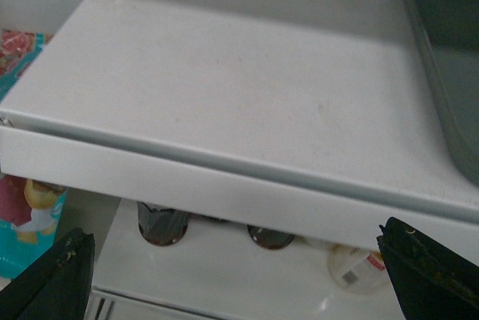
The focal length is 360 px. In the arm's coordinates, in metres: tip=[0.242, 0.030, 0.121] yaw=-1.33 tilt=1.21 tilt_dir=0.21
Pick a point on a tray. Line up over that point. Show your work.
Tray: pixel (452, 63)
Spot straight below the gripper: (213, 298)
Gap right in the picture ≈ 0.179 m
Gap up in the picture ≈ 0.163 m
Picture right, in the arm's axes = (cos(yaw), sin(yaw)) = (cos(-1.33), sin(-1.33)) = (0.238, -0.971)
Picture up, in the arm's axes = (-sin(yaw), cos(yaw)) = (0.971, 0.238)
Move = gap right × picture right + gap up × picture up = 0.179 × (0.238, -0.971) + 0.163 × (0.971, 0.238) = (0.201, -0.135) m
Goal = tip + move = (0.242, 0.030) + (0.201, -0.135) = (0.443, -0.105) m
Distance to move = √(0.201² + (-0.135)²) = 0.242 m
Lined up to begin with (within 0.02 m)? 0.242 ≥ 0.02, so no
